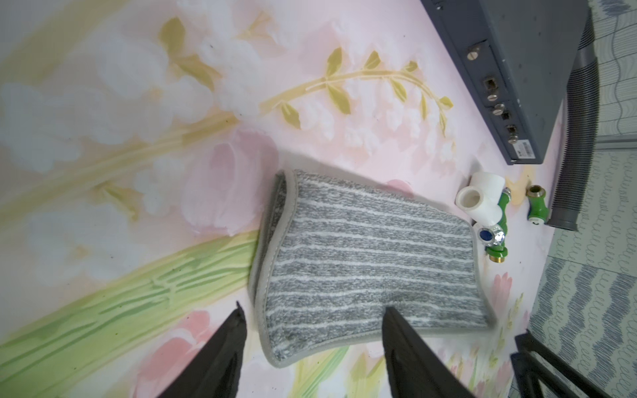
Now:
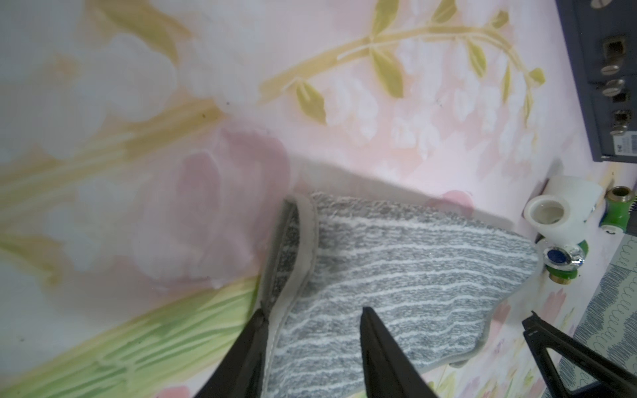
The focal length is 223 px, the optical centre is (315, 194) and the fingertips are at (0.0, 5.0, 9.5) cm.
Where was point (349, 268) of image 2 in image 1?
[319, 218]
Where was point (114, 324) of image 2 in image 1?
[166, 254]
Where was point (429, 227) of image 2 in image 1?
[374, 196]
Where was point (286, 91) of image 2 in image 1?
[275, 108]
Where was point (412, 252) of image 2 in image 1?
[366, 216]
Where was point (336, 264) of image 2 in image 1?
[309, 210]
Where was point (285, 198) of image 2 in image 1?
[276, 173]
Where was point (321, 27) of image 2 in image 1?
[295, 72]
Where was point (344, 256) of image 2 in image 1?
[314, 205]
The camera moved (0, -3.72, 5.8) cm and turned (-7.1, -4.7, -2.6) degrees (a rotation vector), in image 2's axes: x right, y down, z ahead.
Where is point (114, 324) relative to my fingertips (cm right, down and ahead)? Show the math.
Match in image 1: (166, 254)
Lens distortion: small
Corrected for the turn = (166, 254) rotated by (7.1, 4.7, 2.6) degrees = (192, 217)
Disparity in y = 217 - 324 = -107 px
Pixels from centre = 217 - 194 = 23 px
Depth = (focal length * move down - pixels from centre * move ahead) / disparity = (223 * (-3.72) - 23 * 5.8) / (-107) = (-829.56 - 133.4) / (-107) = -962.96 / (-107) = 9.0 cm
Right of the camera: about -8.1 cm
Down from the camera: about 5.0 cm
From the fingertips = (right, down, depth) - fingertips = (-8.1, 5.0, 9.0) - (0.0, 5.0, 9.5) = (-8.1, 0.0, -0.5) cm
Between the fingers? no
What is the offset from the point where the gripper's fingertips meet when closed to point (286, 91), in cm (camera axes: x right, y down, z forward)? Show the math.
Match in image 1: (275, 108)
Lens distortion: small, but non-square pixels can throw off triangulation
Estimated depth: about 10.1 cm
Right of the camera: about -1.3 cm
Down from the camera: about -4.4 cm
From the fingertips = (right, down, depth) - fingertips = (-1.3, -4.4, 10.1) - (0.0, 5.0, 9.5) = (-1.3, -9.4, 0.6) cm
Between the fingers? no
